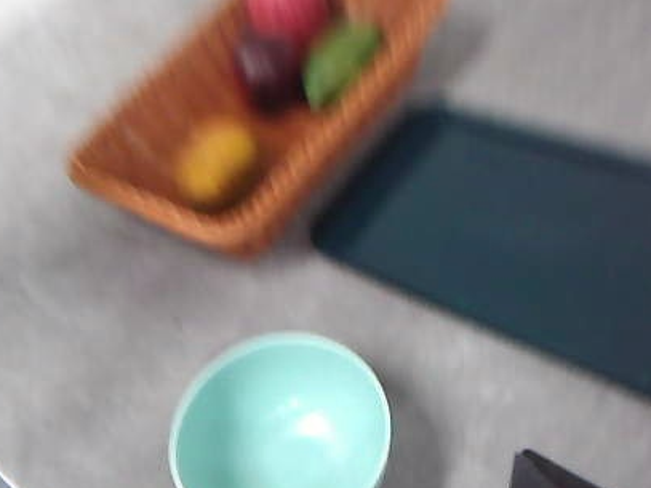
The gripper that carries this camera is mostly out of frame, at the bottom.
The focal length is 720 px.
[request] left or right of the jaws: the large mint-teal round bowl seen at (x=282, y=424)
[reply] right
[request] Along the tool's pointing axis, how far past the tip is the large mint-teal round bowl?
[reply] ~27.4 centimeters
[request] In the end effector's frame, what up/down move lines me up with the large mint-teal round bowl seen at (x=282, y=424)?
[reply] down by 15.4 centimeters
